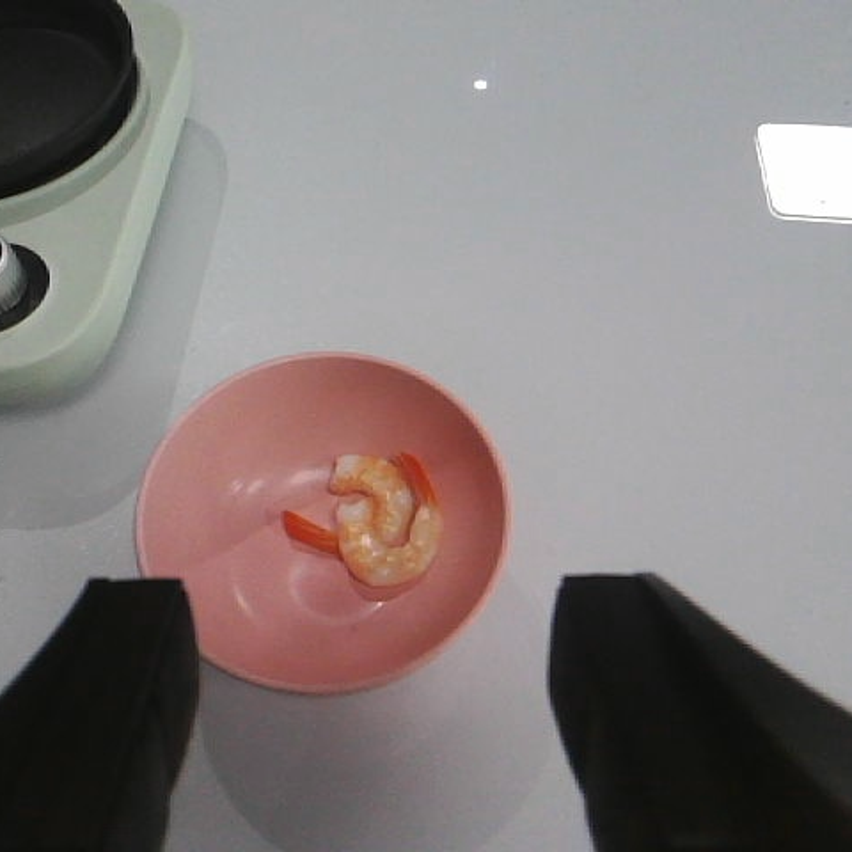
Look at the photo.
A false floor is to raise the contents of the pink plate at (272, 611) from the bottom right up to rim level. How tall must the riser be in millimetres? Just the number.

50

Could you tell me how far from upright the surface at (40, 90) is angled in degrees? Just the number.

88

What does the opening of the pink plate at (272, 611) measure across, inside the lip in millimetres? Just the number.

125

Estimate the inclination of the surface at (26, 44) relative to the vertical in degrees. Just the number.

88

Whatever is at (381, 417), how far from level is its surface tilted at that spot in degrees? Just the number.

62

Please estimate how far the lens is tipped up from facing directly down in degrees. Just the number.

32

